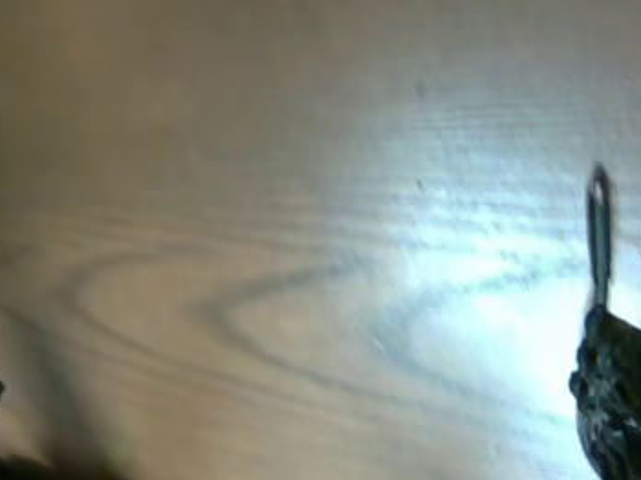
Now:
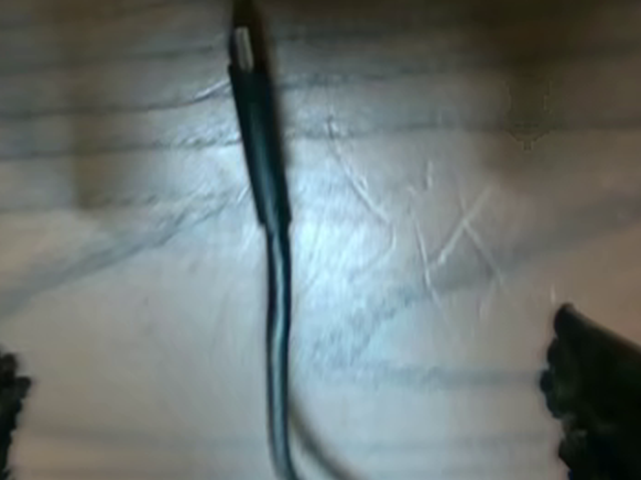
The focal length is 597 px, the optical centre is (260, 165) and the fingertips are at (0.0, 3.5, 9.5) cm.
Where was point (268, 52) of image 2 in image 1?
[612, 198]
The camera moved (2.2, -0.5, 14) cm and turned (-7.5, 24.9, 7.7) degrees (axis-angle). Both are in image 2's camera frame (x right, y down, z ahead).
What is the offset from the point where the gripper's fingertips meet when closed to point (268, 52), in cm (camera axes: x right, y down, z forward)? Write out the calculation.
In image 1: (612, 198)
Lens distortion: small
With the camera's turn undone = (612, 198) rotated by (7.5, -24.9, -7.7) degrees = (316, 94)
Shift in x = 316 − 268 = 48 px
Pixels from centre = 316 − 260 = 56 px
Depth = (focal length × move right − pixels from centre × move ahead) / shift = (597 × 2.2 − 56 × 14) / 48 = (1313.4 − 784) / 48 = 529.4 / 48 = 11.0 cm
Right of the camera = (x − centre x) × depth / focal length = (268 − 260) × 11.0 / 597 = 0.1 cm
Down from the camera = (y − centre y) × depth / focal length = (52 − 165) × 11.0 / 597 = -2.1 cm
From the fingertips = (right, down, depth) − fingertips = (0.1, -2.1, 11.0) − (0.0, 3.5, 9.5) = (0.1, -5.6, 1.5) cm
Would the fingertips close on that exact spot? no
